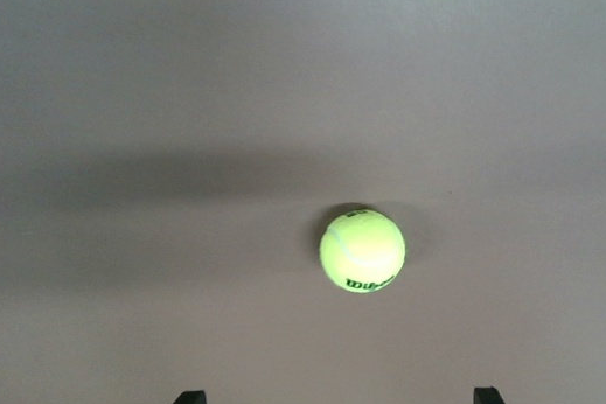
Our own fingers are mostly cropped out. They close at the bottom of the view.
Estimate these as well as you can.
**Lateral shift needed to align the end effector with the tennis ball at <361, 250>?**
Right: 5 mm.

**Along the approach vector, what's the offset from the TCP to the tennis ball at <361, 250>?**
187 mm.

